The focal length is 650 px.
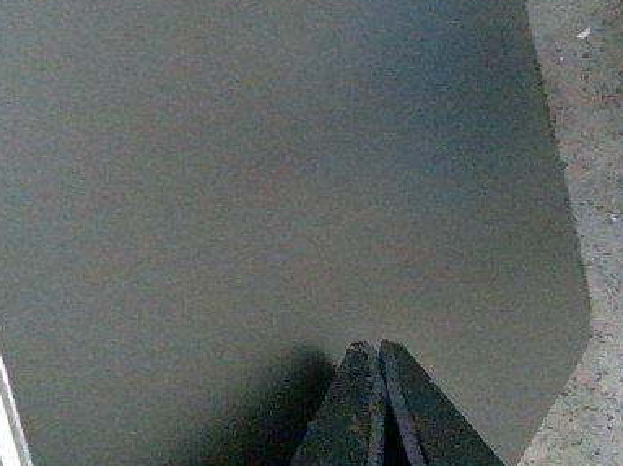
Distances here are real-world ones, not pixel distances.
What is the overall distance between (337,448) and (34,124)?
0.050 m

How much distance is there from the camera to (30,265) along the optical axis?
69 millimetres

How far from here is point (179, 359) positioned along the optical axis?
0.270 feet

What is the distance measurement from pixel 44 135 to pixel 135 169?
12mm

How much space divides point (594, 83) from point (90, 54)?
218 mm

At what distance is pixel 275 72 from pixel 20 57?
0.042 meters

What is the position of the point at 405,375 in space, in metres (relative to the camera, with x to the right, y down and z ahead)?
(0.013, 0.019, 0.087)

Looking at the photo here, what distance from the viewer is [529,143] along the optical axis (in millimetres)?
215

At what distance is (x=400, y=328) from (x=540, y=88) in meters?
0.153

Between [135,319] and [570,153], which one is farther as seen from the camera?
[570,153]

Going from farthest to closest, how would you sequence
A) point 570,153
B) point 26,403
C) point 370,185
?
point 570,153 > point 370,185 > point 26,403

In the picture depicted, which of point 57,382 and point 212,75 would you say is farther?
point 212,75

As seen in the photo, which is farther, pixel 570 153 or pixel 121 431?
pixel 570 153

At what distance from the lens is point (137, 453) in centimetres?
7.6

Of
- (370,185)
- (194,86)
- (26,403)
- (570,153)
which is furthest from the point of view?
(570,153)

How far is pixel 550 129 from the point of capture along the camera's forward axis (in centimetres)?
24.2

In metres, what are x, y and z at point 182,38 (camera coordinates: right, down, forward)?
(-0.018, -0.027, 0.089)

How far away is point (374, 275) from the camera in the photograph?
118 mm

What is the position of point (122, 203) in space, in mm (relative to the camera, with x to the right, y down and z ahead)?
(-23, -4, 79)

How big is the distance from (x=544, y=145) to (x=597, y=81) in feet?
0.133

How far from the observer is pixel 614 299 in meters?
0.250

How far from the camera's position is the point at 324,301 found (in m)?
0.105

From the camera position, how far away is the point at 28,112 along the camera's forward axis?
71 millimetres
